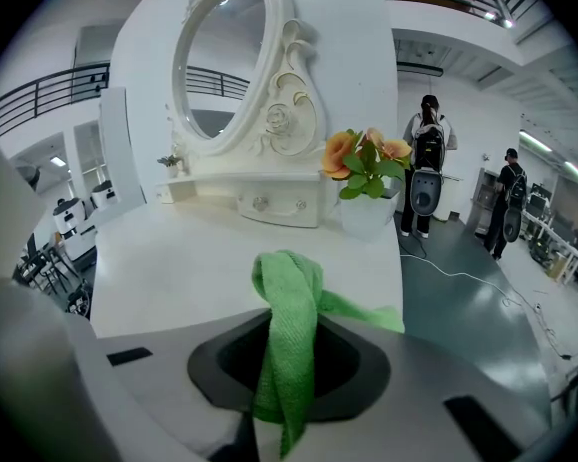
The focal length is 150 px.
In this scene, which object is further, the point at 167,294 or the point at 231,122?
the point at 231,122

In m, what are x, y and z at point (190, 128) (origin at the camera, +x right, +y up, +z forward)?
(-0.360, 0.373, 0.434)

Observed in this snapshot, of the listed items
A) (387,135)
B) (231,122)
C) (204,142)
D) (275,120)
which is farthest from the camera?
(204,142)

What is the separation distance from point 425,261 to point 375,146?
1621 mm

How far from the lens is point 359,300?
12.2 cm

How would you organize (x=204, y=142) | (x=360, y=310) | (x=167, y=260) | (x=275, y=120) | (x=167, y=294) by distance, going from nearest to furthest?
(x=360, y=310), (x=167, y=294), (x=167, y=260), (x=275, y=120), (x=204, y=142)

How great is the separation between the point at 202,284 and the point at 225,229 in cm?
12.7

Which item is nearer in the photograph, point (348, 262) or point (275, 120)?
point (348, 262)

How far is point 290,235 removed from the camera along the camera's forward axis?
0.226 m

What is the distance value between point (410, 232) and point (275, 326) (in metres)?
2.050

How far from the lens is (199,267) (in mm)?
175

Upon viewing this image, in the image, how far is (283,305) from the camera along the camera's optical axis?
0.279 feet

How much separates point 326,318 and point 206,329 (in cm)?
7.0

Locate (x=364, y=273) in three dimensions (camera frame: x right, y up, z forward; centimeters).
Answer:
(8.2, -4.6, 14.9)

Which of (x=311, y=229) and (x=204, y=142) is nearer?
(x=311, y=229)

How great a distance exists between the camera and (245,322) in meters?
0.077

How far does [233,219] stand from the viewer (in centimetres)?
29.4

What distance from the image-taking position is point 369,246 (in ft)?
0.614

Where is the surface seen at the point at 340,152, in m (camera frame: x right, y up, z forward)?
(0.055, 0.085, 0.147)

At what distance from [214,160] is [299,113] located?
0.317 meters

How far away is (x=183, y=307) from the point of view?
124 mm

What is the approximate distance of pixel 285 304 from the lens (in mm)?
85

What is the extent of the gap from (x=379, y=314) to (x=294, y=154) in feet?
1.010
